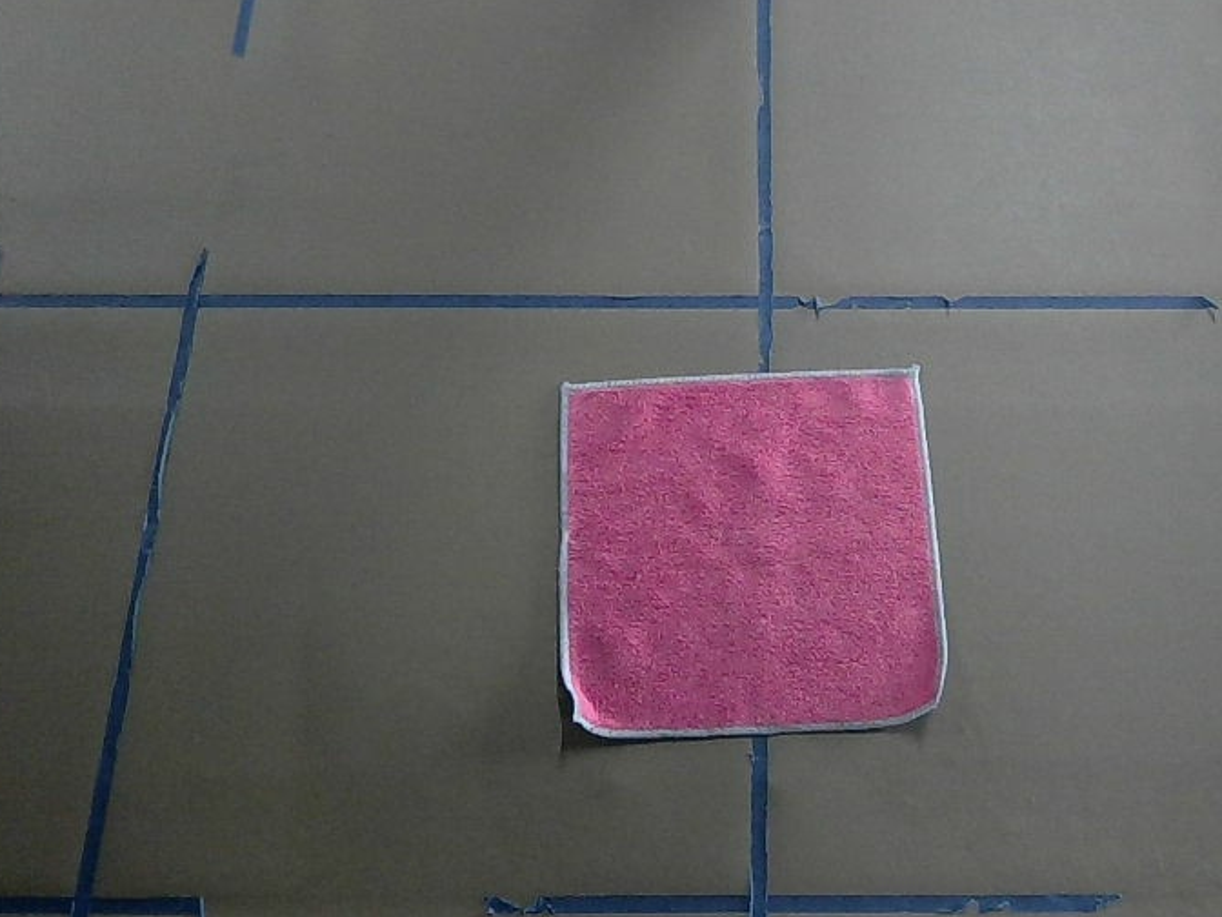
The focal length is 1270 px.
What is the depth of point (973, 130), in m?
0.948
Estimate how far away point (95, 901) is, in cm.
75.4
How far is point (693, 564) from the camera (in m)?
0.826
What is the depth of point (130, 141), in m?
0.937
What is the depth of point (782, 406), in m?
0.863
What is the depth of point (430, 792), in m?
0.777
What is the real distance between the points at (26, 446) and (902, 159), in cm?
63.9
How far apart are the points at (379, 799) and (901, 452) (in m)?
0.395
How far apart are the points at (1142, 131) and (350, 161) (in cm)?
58.6
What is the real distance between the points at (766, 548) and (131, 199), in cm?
53.5
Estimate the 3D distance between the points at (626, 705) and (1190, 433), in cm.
41.6
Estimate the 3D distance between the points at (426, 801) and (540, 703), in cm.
8.8
